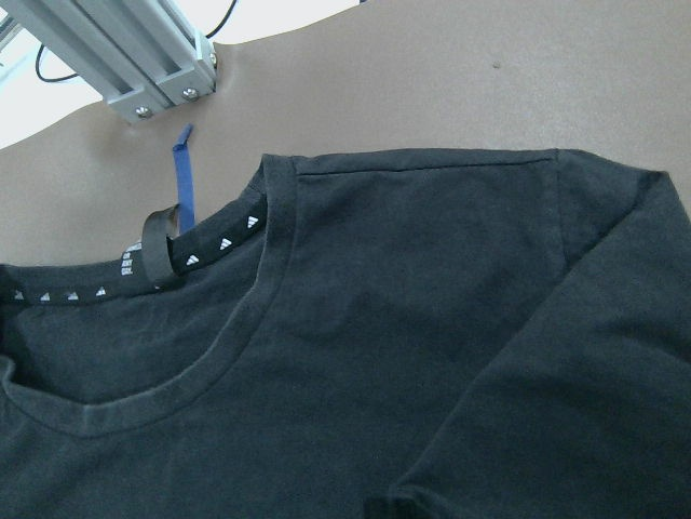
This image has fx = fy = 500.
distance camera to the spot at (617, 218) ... 21.3cm.
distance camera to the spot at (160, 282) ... 26.4cm.
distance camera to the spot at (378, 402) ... 21.7cm.
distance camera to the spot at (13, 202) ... 32.9cm.
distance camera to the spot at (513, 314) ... 21.3cm.
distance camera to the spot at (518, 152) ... 23.8cm.
